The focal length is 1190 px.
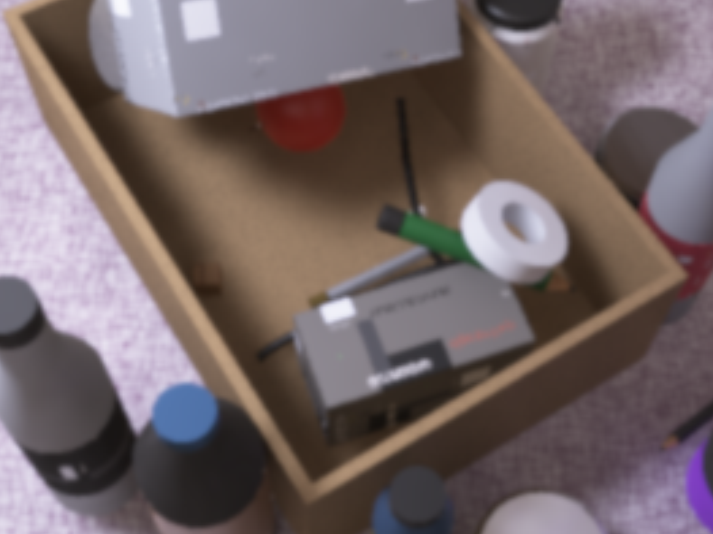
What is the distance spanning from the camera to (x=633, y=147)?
83.5 cm

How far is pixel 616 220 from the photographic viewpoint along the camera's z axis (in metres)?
0.721

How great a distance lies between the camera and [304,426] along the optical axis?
30.27 inches

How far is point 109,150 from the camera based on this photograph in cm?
86.8

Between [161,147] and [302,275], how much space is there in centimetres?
14.6

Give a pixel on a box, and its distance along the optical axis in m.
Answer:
(283, 25), 0.692 m

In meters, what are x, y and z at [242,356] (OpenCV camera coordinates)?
(-0.074, 0.059, 0.792)

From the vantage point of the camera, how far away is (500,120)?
803 mm

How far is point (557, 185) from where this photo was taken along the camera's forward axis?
2.532 feet

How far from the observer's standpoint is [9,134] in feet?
2.880

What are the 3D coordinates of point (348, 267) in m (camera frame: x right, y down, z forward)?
(-0.004, 0.000, 0.824)

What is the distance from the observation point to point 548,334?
2.626 ft
